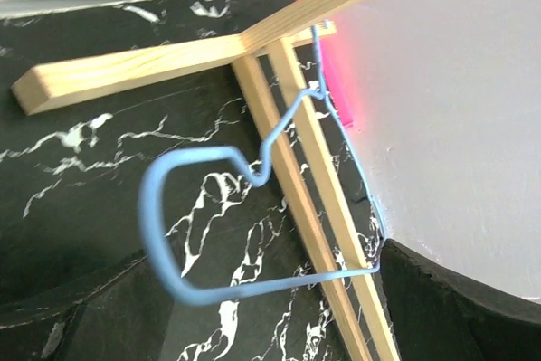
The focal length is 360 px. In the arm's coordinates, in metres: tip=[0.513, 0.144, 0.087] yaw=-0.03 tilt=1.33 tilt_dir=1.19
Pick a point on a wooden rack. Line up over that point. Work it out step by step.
Wooden rack: pixel (55, 85)
Where the gripper would land: (175, 259)
Offset right in the picture: about -0.078 m
Offset up in the picture: about 0.055 m
Picture right, in the arm's axes = (cos(yaw), sin(yaw)) = (cos(-0.03), sin(-0.03)) = (1.000, -0.030)
Picture up, in the arm's axes = (-sin(yaw), cos(yaw)) = (0.030, 1.000)
Move = offset right * picture right + offset up * picture up = -0.078 * (1.000, -0.030) + 0.055 * (0.030, 1.000) = (-0.076, 0.057) m
New position = tip + move = (0.513, 0.144) + (-0.076, 0.057) = (0.437, 0.201) m
Length of the move = sqrt((-0.076)^2 + 0.057^2) = 0.095 m
Lined up before the move (within 0.02 m)? 0.095 >= 0.02, so no
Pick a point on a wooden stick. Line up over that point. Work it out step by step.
Wooden stick: pixel (248, 70)
Where the gripper would land: (175, 259)
Offset right in the picture: about 0.027 m
Offset up in the picture: about 0.123 m
Picture right, in the arm's axes = (cos(yaw), sin(yaw)) = (cos(-0.03), sin(-0.03)) = (1.000, -0.030)
Picture up, in the arm's axes = (-sin(yaw), cos(yaw)) = (0.030, 1.000)
Move = offset right * picture right + offset up * picture up = 0.027 * (1.000, -0.030) + 0.123 * (0.030, 1.000) = (0.031, 0.122) m
New position = tip + move = (0.513, 0.144) + (0.031, 0.122) = (0.544, 0.266) m
Length of the move = sqrt(0.031^2 + 0.122^2) = 0.126 m
Lined up before the move (within 0.02 m)? 0.126 >= 0.02, so no
